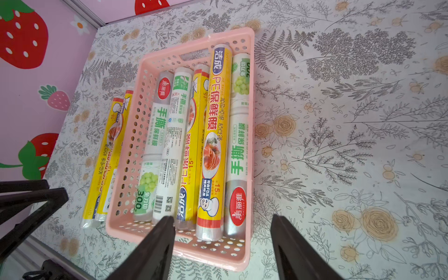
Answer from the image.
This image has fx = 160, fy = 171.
[INFO] length of the PE-marked yellow roll at (209, 226): 30.3cm
[INFO] grip width for the PE-marked yellow roll at (209, 226): 3.7cm
[INFO] the pale-pink basket observed depth: 20.3cm
